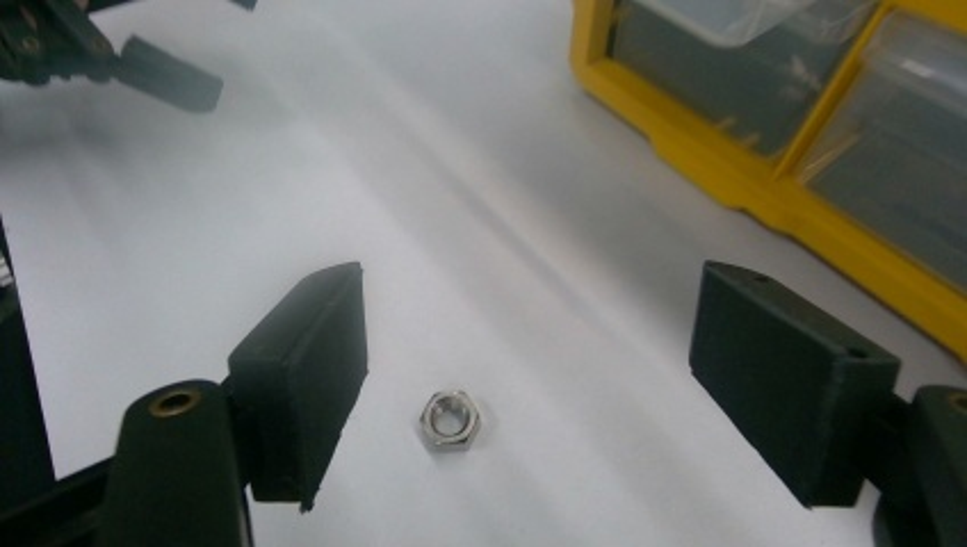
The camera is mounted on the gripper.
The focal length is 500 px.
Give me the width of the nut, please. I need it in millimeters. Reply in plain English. Maybe 23 millimeters.
